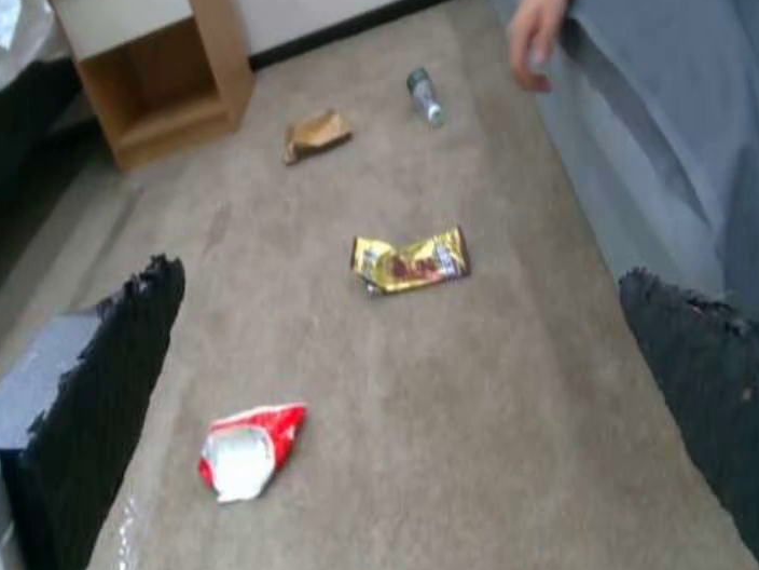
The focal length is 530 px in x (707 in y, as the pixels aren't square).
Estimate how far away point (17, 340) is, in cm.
117.6
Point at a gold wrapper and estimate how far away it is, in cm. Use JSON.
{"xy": [411, 261], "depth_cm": 91.5}
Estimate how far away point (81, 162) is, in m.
1.822
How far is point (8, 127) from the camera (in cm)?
132.8
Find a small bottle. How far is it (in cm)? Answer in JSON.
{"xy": [426, 95], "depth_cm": 125.3}
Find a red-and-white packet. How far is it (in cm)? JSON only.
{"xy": [250, 448], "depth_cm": 73.3}
